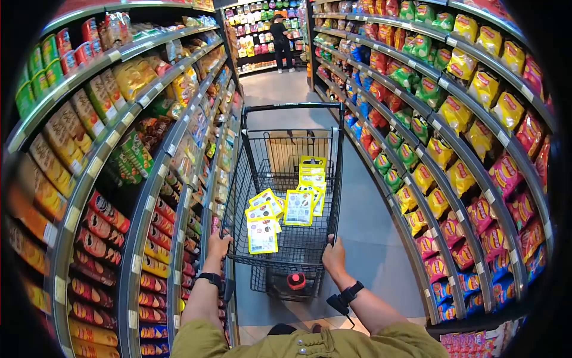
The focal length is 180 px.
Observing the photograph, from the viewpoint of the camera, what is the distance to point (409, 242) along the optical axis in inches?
43.86

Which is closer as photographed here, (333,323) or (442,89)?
(442,89)

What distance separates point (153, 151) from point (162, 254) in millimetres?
522

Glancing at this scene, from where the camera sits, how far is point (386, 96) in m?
1.317

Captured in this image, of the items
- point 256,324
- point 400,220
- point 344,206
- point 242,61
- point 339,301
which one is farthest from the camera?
point 242,61

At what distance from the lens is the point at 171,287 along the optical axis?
0.595 meters

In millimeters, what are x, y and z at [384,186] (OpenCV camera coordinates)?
(930, 74, 1472)

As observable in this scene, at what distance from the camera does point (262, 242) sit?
2.306ft

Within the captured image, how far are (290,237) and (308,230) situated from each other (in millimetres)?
139

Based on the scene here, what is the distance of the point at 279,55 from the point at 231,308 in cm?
537.4

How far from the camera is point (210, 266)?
1.416 feet

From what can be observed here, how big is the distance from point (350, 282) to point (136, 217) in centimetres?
74.4

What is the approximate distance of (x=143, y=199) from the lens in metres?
0.583

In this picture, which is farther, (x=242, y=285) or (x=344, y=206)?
(x=344, y=206)

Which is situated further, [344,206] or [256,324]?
[344,206]

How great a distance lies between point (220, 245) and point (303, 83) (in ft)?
12.852

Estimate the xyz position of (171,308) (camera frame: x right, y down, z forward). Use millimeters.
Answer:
(-474, 559, 529)

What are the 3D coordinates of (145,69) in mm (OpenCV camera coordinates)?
(-678, -539, 599)

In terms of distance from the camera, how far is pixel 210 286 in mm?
373

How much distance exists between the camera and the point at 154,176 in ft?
2.223

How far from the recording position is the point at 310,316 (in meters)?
1.034

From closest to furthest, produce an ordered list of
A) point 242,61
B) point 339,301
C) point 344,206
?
point 339,301
point 344,206
point 242,61

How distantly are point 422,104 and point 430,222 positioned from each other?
0.786m
